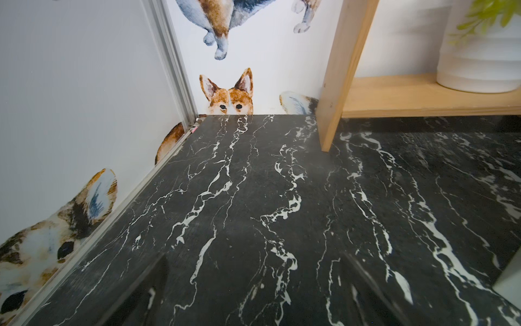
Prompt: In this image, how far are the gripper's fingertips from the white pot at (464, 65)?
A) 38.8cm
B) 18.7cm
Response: A

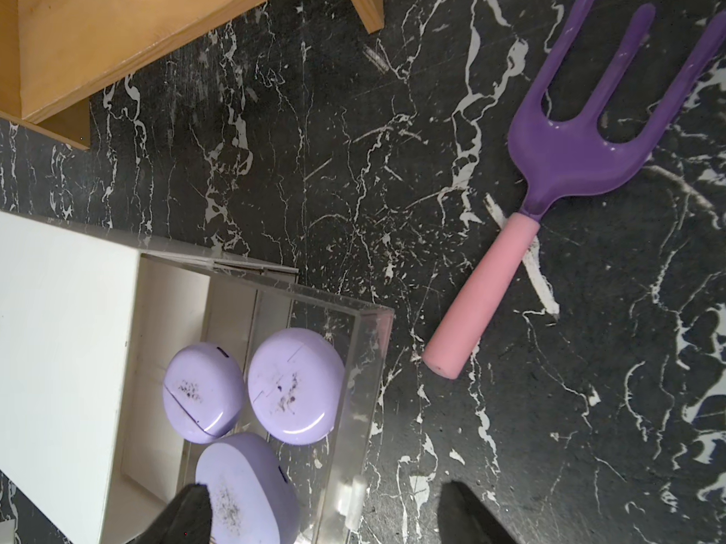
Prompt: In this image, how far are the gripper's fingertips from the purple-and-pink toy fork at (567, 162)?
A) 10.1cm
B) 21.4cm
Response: B

